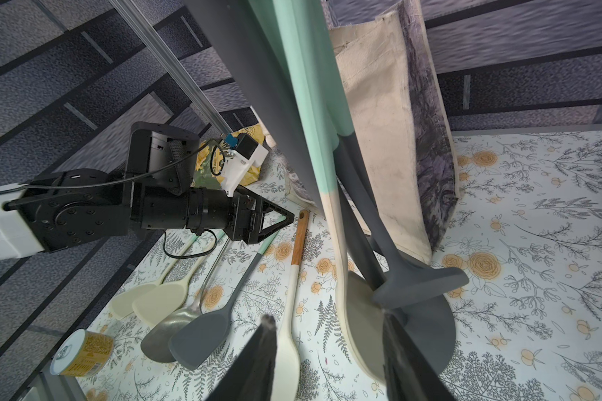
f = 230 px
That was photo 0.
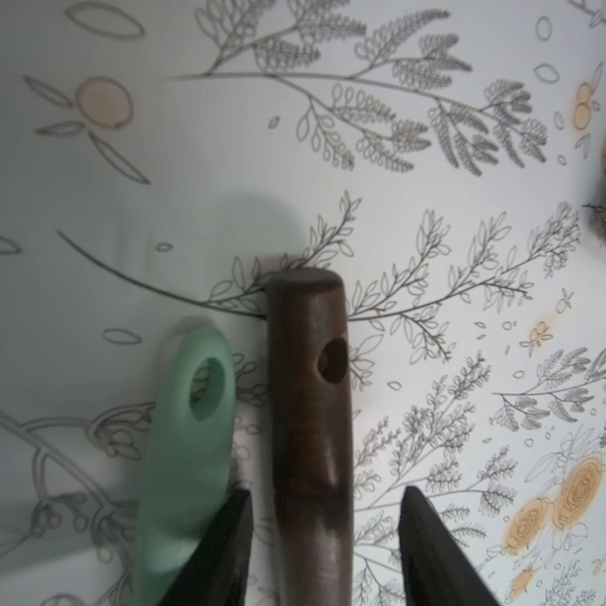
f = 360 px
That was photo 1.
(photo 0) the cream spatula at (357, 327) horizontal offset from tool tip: Right by 0.024 meters
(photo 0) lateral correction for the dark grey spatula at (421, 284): Right by 0.077 meters
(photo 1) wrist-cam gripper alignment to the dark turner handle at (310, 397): Left by 0.002 meters, then up by 0.035 meters
